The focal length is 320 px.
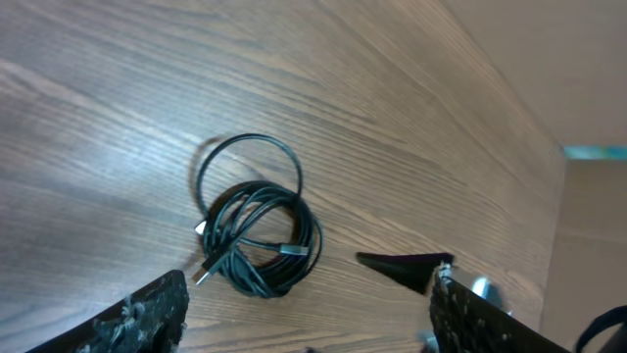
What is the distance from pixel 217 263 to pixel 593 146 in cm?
99.9

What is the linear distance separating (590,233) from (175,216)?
1013 mm

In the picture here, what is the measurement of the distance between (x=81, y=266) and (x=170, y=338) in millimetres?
224

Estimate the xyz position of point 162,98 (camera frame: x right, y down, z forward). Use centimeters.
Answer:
(-13.6, -7.0, 28.2)

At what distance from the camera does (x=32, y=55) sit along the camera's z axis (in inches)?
9.05

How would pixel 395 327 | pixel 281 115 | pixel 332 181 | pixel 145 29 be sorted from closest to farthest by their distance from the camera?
pixel 145 29 → pixel 281 115 → pixel 332 181 → pixel 395 327

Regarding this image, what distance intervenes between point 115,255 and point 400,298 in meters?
0.392

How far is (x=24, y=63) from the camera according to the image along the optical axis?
22.8cm

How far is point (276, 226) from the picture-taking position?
13.98 inches

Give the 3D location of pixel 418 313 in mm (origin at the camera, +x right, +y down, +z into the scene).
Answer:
(171, 223, 518)

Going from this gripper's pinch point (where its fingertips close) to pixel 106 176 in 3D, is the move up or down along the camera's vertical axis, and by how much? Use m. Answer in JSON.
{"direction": "up", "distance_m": 0.034}

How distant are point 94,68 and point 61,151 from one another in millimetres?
71

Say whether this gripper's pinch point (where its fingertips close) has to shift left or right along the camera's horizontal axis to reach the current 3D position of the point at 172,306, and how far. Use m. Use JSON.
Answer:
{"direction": "left", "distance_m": 0.037}

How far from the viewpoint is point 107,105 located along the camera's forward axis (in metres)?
0.257

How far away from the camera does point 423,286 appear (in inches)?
10.16

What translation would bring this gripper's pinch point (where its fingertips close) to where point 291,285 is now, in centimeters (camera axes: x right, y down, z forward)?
(-2.5, 8.8, 26.1)

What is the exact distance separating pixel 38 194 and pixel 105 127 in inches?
2.66

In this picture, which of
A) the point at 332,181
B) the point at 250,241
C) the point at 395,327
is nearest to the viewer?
the point at 250,241

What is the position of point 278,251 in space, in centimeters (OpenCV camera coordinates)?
(-4.0, 8.3, 35.4)

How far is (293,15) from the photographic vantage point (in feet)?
1.174

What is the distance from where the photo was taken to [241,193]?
12.68 inches

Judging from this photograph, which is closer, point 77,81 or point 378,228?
point 77,81

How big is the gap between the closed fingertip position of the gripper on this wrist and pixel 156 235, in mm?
235

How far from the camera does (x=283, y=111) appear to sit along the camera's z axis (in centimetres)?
35.5

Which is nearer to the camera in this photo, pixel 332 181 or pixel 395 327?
pixel 332 181

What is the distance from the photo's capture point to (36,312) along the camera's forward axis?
23.7 centimetres

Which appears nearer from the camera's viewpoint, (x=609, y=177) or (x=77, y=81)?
(x=77, y=81)
